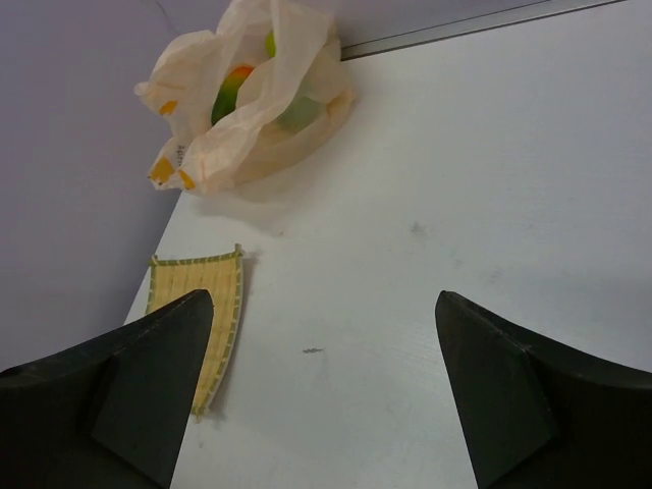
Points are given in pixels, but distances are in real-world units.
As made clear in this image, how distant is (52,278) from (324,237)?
469 millimetres

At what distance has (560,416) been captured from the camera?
0.070 m

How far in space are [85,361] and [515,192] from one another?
372 mm

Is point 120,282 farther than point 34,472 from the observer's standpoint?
Yes

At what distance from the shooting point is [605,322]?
29.1 cm

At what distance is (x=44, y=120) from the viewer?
60.6 centimetres

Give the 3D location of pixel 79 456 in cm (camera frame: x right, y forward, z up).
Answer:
(-4.3, 7.0, -3.8)

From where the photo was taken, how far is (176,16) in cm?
71.0

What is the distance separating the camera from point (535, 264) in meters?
0.334

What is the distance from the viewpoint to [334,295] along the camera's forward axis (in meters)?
0.439

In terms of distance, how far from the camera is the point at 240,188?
2.024 ft

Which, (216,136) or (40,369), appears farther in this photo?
(216,136)

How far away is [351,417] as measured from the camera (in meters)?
0.375

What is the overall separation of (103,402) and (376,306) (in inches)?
13.49

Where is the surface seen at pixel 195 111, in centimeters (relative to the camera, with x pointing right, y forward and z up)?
(-16.8, 52.9, 17.4)

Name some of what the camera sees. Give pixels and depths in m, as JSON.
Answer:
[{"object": "plastic bag", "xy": [256, 133], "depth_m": 0.438}]

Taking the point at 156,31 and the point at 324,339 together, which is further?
the point at 156,31

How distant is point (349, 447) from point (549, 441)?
1.075ft
